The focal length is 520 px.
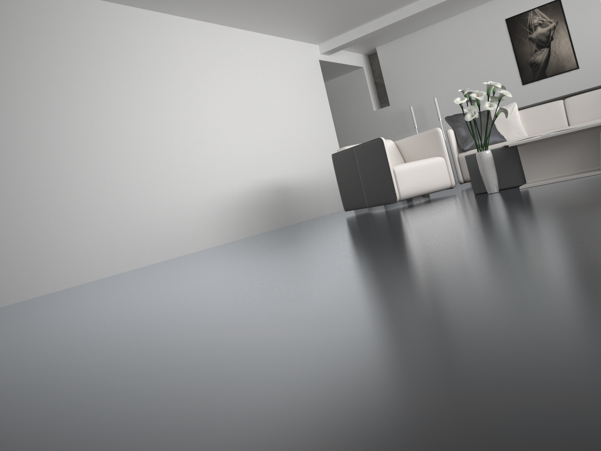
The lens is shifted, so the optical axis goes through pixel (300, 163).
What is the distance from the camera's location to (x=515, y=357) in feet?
2.13

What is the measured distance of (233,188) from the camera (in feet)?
18.7

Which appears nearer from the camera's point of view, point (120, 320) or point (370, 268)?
point (370, 268)

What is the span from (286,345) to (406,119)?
25.7 feet

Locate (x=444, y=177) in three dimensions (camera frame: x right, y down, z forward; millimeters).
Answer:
(1369, 130, 4929)

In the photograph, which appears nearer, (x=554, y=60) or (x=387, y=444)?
(x=387, y=444)

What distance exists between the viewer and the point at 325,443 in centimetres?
54

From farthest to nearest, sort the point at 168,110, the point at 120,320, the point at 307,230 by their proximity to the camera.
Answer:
the point at 168,110 → the point at 307,230 → the point at 120,320

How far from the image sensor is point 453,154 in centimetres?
559

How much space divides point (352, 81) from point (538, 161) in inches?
220

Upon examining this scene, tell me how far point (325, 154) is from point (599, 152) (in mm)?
4170

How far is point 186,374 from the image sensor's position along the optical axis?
0.90m

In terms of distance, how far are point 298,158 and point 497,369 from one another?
6.17 m

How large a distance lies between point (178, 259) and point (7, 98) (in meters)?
1.86

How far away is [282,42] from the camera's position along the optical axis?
7.08 m

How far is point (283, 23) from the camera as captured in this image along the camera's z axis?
21.5ft

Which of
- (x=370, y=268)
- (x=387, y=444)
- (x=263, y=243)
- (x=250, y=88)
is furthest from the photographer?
(x=250, y=88)

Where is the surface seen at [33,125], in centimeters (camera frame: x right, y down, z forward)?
(-210, -29, 406)

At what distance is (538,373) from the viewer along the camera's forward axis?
587mm

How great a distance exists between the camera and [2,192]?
12.4 feet

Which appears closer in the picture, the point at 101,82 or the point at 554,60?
the point at 101,82

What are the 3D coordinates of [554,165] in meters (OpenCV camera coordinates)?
(1.80, 0.02, 3.65)

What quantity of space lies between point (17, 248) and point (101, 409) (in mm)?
3427
